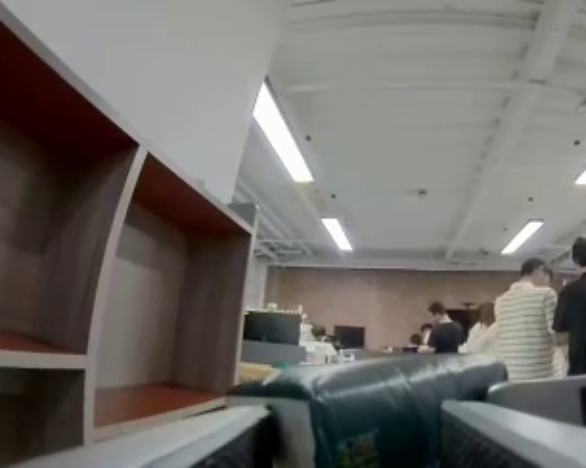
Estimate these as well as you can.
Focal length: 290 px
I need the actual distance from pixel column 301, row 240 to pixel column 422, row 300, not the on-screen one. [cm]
They're about 224.9 cm apart.
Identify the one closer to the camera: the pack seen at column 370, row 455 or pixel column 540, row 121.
The pack seen at column 370, row 455.
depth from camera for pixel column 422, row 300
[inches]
171.4 in, roughly.
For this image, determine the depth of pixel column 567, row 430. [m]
I'd estimate 0.049 m.
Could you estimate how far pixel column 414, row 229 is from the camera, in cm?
Pixel column 414, row 229 sits about 413.4 cm away.
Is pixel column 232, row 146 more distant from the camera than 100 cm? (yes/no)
no
